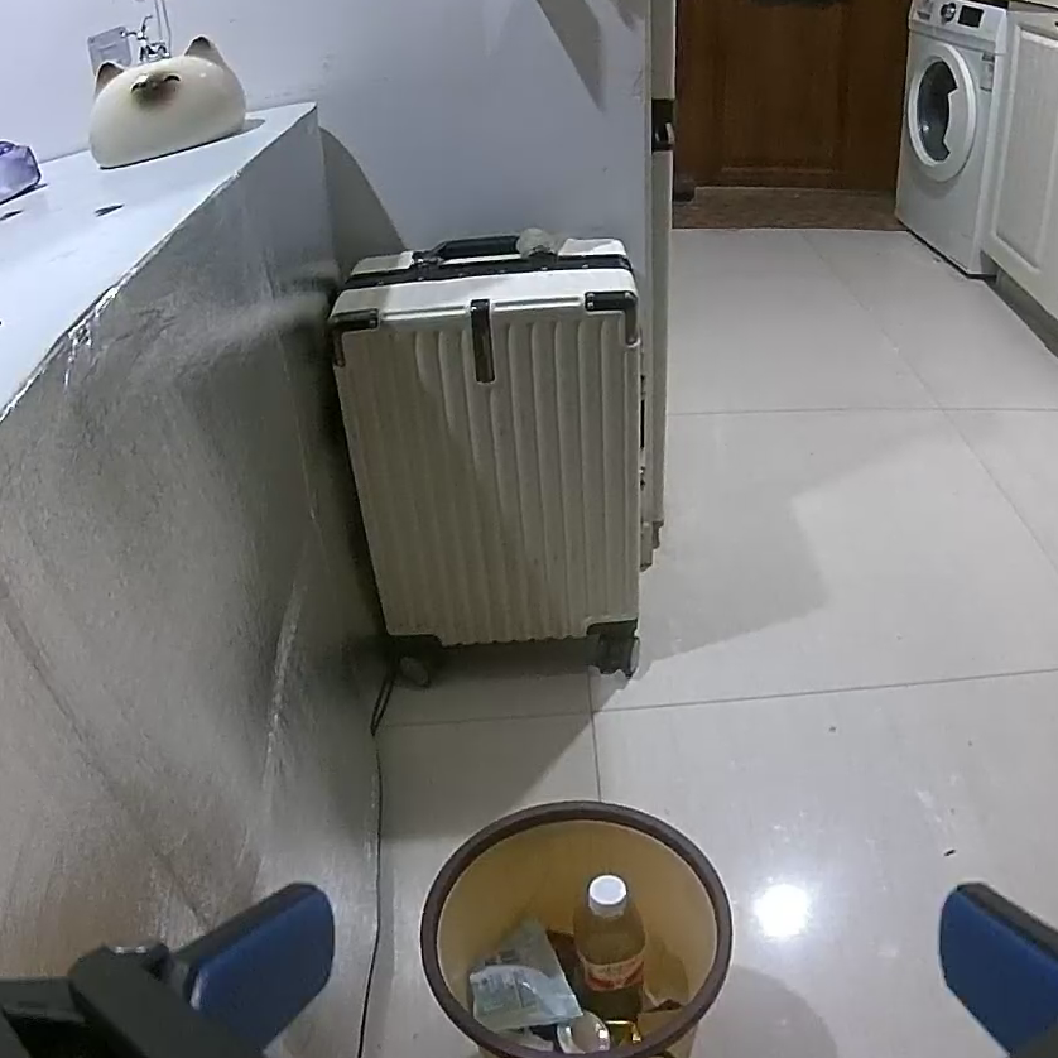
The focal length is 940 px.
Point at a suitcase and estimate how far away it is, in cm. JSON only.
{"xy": [486, 368], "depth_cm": 97.8}
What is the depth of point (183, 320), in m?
0.571
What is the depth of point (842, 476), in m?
1.666
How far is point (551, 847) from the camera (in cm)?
82.3
